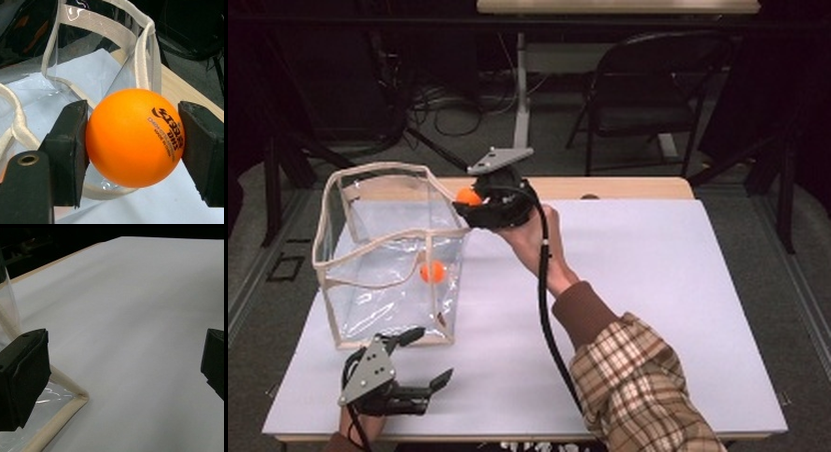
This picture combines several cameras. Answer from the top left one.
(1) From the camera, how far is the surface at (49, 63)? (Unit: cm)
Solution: 36.5 cm
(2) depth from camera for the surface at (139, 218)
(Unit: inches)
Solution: 11.5 in
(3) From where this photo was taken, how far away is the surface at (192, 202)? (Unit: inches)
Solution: 12.1 in
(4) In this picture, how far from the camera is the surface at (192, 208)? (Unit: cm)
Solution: 30.3 cm
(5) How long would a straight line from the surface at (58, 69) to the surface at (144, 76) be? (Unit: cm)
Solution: 31.4 cm
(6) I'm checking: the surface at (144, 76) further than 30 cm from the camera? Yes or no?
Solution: no
